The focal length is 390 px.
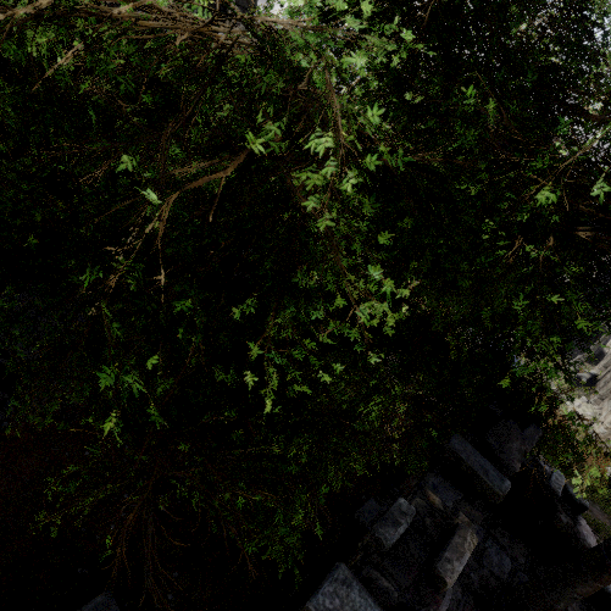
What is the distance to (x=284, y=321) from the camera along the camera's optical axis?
2379mm

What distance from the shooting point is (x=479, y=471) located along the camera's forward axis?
4.42 metres

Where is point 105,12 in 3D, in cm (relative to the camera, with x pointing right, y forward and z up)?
(-77, 154, 113)

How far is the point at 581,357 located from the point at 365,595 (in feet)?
92.5

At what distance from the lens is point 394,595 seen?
3196 millimetres

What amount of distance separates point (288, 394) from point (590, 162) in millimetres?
4325

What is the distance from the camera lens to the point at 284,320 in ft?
7.68

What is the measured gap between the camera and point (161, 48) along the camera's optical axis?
7.67ft

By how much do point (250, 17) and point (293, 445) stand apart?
368cm

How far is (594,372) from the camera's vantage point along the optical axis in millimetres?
25693

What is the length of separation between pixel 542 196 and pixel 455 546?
314cm

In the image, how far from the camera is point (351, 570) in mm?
3228

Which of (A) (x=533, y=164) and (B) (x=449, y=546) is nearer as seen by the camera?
(A) (x=533, y=164)

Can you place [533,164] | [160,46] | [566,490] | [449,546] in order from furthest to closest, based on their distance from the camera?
[566,490] > [449,546] > [533,164] > [160,46]

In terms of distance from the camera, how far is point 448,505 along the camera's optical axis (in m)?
4.14

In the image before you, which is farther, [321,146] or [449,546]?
[449,546]

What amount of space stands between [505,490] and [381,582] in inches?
78.3

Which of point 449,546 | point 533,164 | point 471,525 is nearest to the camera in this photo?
point 533,164

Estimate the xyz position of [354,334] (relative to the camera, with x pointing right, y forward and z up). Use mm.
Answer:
(278, 2171, -164)

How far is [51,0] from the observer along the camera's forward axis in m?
1.32

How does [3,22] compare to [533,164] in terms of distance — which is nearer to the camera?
[533,164]

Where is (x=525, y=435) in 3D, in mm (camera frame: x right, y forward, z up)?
(3059, 5310, -1814)

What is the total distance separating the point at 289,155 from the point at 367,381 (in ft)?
12.0
